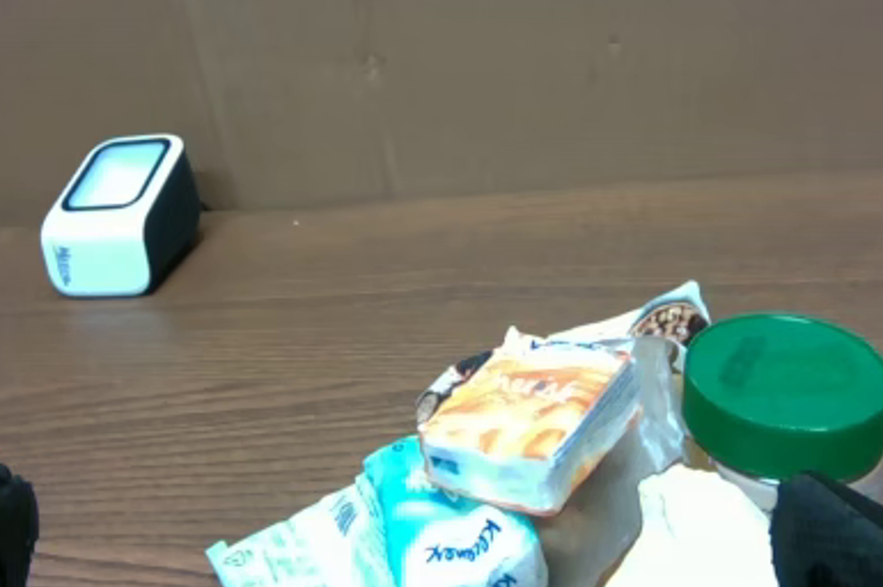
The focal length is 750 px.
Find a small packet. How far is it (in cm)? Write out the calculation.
Pixel: (466, 565)
Endpoints: (385, 546), (519, 513)
Apparent span = √((519 − 385)² + (546 − 513)²) = 138 px
Physical span ≈ 4.6 cm
Distance from the camera = focal length × physical span ÷ apparent span = 750 × 4.6 ÷ 138 = 25.0 cm
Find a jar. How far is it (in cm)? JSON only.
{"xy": [787, 377], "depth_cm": 24.8}
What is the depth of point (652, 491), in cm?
24.7
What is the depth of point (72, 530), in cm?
35.1
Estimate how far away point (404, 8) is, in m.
0.578
